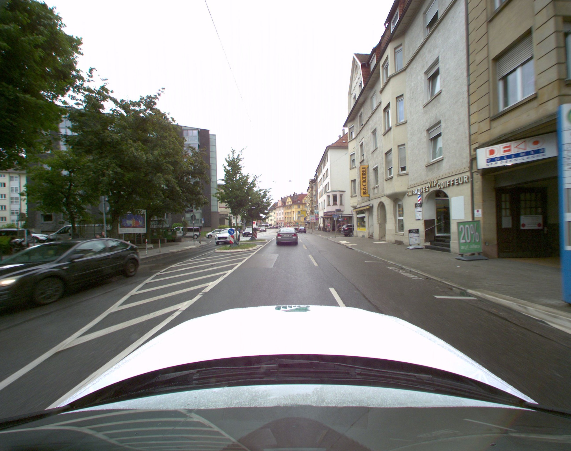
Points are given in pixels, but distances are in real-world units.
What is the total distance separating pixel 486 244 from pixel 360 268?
5349mm

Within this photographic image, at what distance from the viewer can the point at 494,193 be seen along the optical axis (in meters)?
8.44

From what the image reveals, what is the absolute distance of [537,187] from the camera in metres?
8.33

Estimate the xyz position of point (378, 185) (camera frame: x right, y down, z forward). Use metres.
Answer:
(7.52, -3.27, 18.13)

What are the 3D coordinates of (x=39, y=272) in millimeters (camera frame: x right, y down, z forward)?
(-5738, 1088, 4906)

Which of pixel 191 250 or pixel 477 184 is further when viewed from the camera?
pixel 191 250

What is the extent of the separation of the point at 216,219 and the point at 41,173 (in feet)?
91.7

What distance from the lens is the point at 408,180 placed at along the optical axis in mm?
13505

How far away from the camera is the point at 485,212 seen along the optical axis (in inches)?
331

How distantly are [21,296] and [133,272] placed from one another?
124 inches

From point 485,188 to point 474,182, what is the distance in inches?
18.1

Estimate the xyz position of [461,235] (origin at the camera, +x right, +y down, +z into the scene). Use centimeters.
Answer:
(680, 42, 844)

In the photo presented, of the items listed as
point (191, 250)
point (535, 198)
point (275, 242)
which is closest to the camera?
point (535, 198)

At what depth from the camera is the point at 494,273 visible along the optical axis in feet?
20.6

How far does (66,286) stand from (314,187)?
203 ft

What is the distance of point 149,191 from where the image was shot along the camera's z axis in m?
19.8

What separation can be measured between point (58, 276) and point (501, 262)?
13.1 m

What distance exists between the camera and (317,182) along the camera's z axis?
5761 centimetres

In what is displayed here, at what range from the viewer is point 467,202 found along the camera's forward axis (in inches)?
360

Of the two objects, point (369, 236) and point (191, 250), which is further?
point (369, 236)

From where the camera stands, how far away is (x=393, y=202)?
1561 cm

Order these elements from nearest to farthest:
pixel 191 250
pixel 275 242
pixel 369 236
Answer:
1. pixel 191 250
2. pixel 275 242
3. pixel 369 236

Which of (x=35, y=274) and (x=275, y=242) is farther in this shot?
(x=275, y=242)
